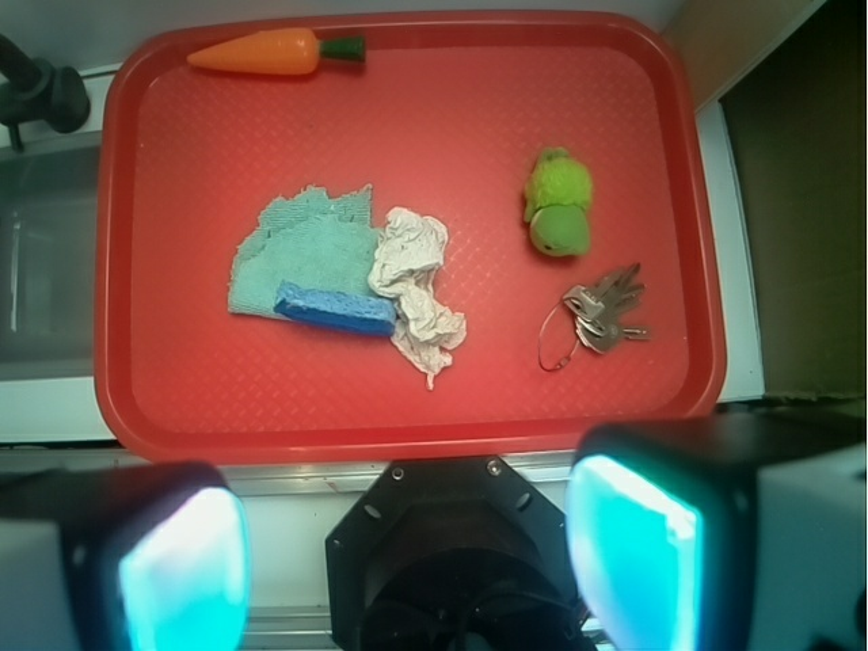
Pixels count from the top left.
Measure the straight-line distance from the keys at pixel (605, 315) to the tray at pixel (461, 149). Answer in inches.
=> 5.8 inches or so.
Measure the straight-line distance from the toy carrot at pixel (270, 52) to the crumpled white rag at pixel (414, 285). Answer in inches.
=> 7.6 inches or so.
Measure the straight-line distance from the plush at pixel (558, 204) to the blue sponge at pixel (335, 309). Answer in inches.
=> 5.9 inches or so.
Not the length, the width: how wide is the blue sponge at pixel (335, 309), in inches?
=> roughly 0.9 inches
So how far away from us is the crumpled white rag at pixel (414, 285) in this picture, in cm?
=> 27.5 centimeters from the camera.
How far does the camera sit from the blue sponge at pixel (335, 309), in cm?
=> Around 26.4 centimeters.
